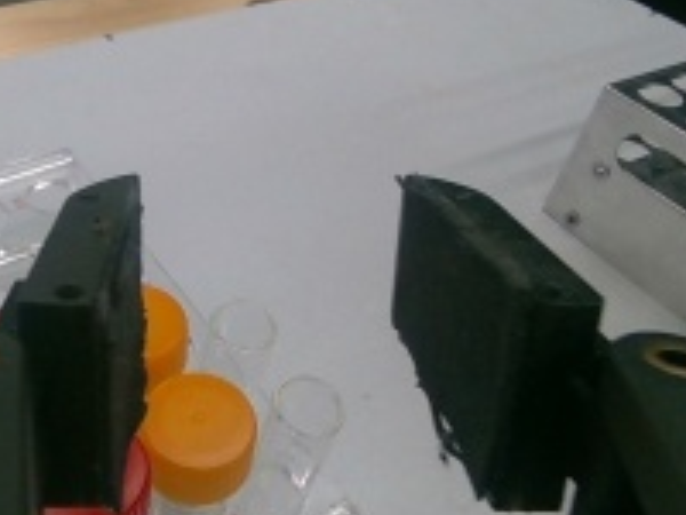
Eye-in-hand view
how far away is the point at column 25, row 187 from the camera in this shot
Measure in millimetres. 231
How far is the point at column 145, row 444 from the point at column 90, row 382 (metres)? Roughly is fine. 0.05
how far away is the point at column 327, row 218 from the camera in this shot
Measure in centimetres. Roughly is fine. 36
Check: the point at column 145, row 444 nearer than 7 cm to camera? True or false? False
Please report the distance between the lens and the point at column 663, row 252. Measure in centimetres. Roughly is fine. 36
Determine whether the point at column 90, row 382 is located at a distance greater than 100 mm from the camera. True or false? False
